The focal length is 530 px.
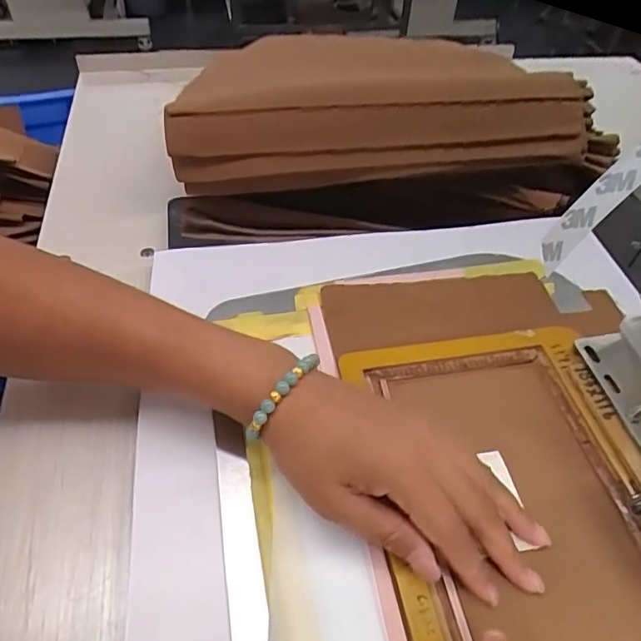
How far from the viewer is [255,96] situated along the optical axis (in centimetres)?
45.6

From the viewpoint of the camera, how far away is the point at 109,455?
12.67 inches

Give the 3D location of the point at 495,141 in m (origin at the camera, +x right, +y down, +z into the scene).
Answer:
(0.158, -0.161, 0.478)

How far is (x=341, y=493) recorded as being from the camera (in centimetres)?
26.5

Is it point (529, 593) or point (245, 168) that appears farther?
point (245, 168)

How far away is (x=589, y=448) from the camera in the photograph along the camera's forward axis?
334 millimetres

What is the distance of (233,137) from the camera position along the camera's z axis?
461 millimetres

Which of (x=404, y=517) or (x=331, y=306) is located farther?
(x=331, y=306)

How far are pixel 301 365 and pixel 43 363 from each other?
15.2 centimetres

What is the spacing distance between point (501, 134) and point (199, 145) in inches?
10.56

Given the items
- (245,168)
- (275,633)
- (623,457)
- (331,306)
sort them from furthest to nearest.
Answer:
(245,168) > (331,306) > (623,457) > (275,633)

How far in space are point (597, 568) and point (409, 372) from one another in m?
0.153

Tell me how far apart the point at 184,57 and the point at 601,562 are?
0.693 metres

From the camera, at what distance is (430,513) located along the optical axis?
25.8 cm

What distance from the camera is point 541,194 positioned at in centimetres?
48.4

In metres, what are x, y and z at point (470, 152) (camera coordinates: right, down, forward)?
(0.136, -0.152, 0.481)

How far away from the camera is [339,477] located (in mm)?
262

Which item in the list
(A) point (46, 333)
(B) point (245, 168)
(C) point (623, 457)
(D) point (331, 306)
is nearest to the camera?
(A) point (46, 333)

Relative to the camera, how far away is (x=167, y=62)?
2.237 feet

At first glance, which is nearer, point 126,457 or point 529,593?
point 529,593

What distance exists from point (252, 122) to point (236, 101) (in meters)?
0.023

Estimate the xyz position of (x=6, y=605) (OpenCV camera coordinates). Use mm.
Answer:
(-165, 150, 278)

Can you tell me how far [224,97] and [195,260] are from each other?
14.1 cm
